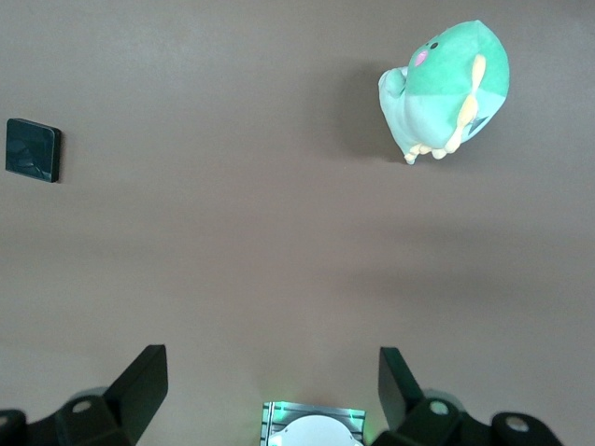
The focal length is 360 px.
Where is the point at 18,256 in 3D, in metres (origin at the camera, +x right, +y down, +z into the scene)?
(-0.478, 0.057, 0.616)

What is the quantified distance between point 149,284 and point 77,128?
274 mm

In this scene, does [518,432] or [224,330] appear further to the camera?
[224,330]

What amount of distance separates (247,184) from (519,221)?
0.435 m

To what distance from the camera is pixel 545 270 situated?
58.6 cm

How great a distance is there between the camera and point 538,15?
1.618ft

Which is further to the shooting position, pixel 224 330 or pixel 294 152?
pixel 224 330

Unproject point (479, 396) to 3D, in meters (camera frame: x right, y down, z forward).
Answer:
(0.334, 0.318, 0.653)

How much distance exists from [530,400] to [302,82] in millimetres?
688

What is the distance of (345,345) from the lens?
2.090ft

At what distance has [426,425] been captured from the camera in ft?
0.319

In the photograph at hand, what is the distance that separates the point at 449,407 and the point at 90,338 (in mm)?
711

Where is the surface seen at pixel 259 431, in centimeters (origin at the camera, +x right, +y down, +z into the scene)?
(-7.4, 40.4, 69.3)

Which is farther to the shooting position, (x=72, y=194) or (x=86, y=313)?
(x=86, y=313)

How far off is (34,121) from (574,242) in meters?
0.873

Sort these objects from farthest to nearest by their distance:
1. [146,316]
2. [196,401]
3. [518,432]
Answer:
[196,401] → [146,316] → [518,432]

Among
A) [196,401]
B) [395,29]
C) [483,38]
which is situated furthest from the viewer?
[196,401]

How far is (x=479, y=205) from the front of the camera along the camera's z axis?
0.564m

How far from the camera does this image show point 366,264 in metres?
0.596

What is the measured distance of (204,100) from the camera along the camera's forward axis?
53.9 centimetres

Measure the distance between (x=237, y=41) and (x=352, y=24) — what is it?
0.540 feet

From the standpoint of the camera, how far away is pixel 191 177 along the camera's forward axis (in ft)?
1.870

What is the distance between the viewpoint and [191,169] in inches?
22.32
